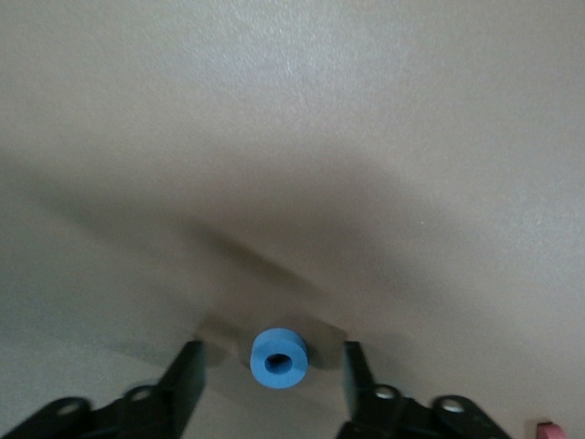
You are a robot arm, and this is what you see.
Which one is more in the foreground, the spot at pixel x=306, y=134 or the spot at pixel x=558, y=307? Reply in plain English.

It looks like the spot at pixel x=306, y=134 is nearer.

What's the depth to the blue round letter at x=278, y=356? Reply in plain English.

Close to 15.2 cm.

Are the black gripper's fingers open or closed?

Open

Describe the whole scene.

A blue, round object with a hole in it sits on a plain beige-grey surface, between two black gripper fingers. Soft shadows fall across the surface, and part of a reddish object shows in the bottom right corner.

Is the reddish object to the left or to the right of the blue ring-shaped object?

Right

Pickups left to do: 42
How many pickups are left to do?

There are 42 pickups left to do.

